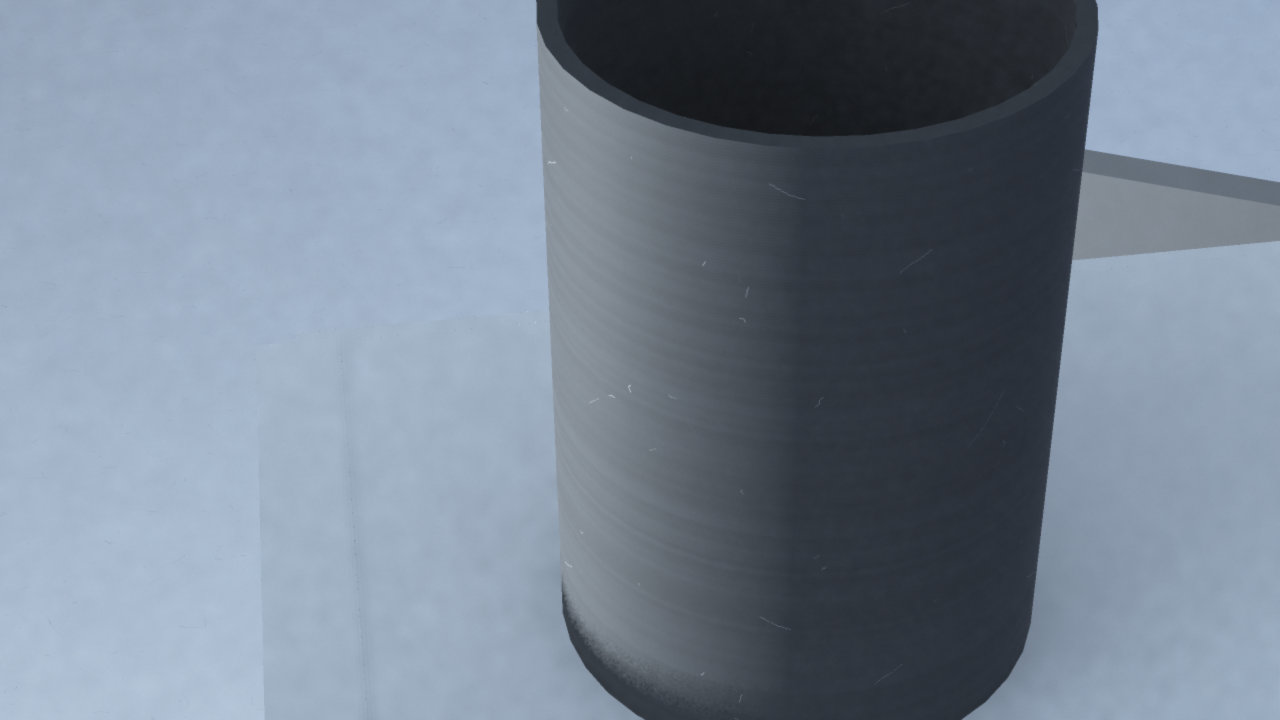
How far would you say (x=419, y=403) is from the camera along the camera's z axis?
0.450m

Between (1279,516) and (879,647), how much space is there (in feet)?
0.321

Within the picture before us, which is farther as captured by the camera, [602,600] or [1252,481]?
[1252,481]

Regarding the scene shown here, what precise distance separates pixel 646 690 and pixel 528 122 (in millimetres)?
2492

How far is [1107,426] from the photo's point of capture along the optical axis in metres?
0.441

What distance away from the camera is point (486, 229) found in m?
2.657

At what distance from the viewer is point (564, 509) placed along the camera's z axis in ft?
1.247

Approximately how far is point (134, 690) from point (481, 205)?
2.684 ft

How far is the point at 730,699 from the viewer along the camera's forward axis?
1.209ft

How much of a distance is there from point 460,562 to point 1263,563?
13.9 centimetres

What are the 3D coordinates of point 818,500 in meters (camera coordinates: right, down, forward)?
(0.026, 0.020, 0.342)

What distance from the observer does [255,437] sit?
7.746ft

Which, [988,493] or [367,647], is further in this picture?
[367,647]

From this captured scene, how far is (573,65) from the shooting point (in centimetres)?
32.5

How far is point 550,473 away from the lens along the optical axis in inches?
17.02

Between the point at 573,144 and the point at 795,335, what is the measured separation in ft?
0.133

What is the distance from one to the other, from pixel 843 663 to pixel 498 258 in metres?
2.262

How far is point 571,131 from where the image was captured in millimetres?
329

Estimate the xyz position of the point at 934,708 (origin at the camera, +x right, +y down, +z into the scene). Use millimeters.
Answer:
(46, 55, 374)

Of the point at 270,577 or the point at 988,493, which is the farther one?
the point at 270,577

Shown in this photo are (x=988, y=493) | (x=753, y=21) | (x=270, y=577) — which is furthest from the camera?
(x=270, y=577)

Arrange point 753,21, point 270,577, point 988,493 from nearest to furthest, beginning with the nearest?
1. point 988,493
2. point 753,21
3. point 270,577

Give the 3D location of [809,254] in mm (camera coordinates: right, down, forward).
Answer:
(23, -14, 317)
